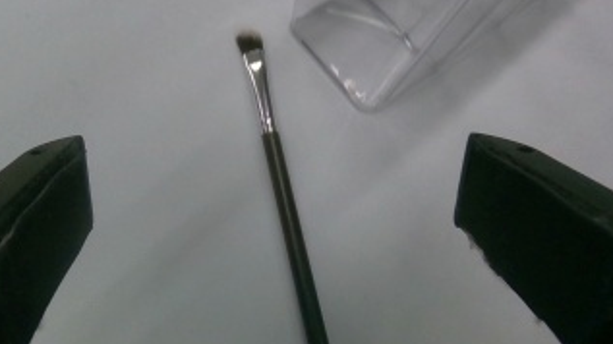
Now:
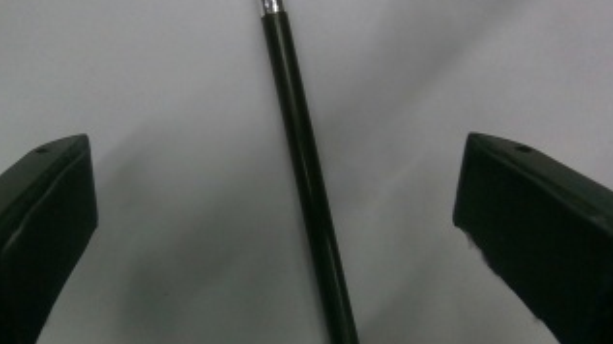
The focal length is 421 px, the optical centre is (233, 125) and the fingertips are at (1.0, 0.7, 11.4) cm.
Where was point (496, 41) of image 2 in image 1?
[425, 150]
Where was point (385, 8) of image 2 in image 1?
[346, 130]
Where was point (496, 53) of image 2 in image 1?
[426, 158]
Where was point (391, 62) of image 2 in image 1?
[352, 165]
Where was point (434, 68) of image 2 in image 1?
[382, 169]
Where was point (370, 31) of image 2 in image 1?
[336, 145]
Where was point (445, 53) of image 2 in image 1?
[390, 158]
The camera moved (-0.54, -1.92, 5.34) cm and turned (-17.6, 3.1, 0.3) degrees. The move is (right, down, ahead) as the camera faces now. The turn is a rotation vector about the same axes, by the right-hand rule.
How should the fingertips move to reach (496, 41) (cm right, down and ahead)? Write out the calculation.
Same point in image 1: (425, 150)
Lens distortion: small
With the camera's turn undone = (425, 150) rotated by (17.6, -3.1, -0.3) degrees = (403, 18)
Disparity in x = 403 - 496 = -93 px
Pixels from centre = 403 - 233 = 170 px
Depth = (focal length * move right - pixels from centre * move ahead) / disparity = (421 * (-0.54) - 170 * 5.34) / (-93) = (-227.34 - 907.8) / (-93) = -1135.14 / (-93) = 12.2 cm
Right of the camera = (x - centre x) * depth / focal length = (496 - 233) * 12.2 / 421 = 7.6 cm
Down from the camera = (y - centre y) * depth / focal length = (41 - 125) * 12.2 / 421 = -2.4 cm
From the fingertips = (right, down, depth) - fingertips = (7.6, -2.4, 12.2) - (1.0, 0.7, 11.4) = (6.6, -3.1, 0.8) cm
Would closing now pinch that exact spot? no
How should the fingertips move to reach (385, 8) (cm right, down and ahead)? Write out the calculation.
Same point in image 1: (346, 130)
Lens distortion: small
With the camera's turn undone = (346, 130) rotated by (17.6, -3.1, -0.3) degrees = (326, -3)
Disparity in x = 326 - 385 = -59 px
Pixels from centre = 326 - 233 = 93 px
Depth = (focal length * move right - pixels from centre * move ahead) / disparity = (421 * (-0.54) - 93 * 5.34) / (-59) = (-227.34 - 496.62) / (-59) = -723.96 / (-59) = 12.3 cm
Right of the camera = (x - centre x) * depth / focal length = (385 - 233) * 12.3 / 421 = 4.4 cm
Down from the camera = (y - centre y) * depth / focal length = (8 - 125) * 12.3 / 421 = -3.4 cm
From the fingertips = (right, down, depth) - fingertips = (4.4, -3.4, 12.3) - (1.0, 0.7, 11.4) = (3.4, -4.1, 0.9) cm
Would closing now pinch that exact spot? no
